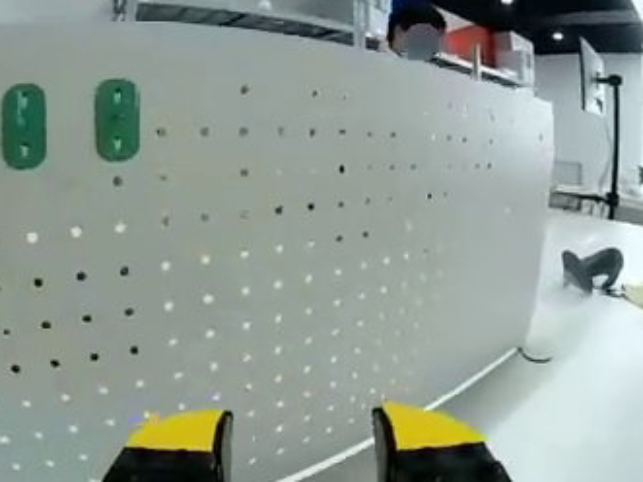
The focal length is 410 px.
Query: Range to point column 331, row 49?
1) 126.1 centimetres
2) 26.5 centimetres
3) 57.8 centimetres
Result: 2) 26.5 centimetres
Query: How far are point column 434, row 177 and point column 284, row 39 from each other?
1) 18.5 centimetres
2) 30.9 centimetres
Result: 1) 18.5 centimetres
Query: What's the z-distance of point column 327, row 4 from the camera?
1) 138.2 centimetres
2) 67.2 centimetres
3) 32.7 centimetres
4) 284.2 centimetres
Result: 4) 284.2 centimetres
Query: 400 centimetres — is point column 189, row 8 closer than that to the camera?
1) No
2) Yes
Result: 2) Yes
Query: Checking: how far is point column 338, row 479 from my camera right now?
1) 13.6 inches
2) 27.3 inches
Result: 1) 13.6 inches
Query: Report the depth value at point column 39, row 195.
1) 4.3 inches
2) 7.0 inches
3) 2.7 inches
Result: 2) 7.0 inches
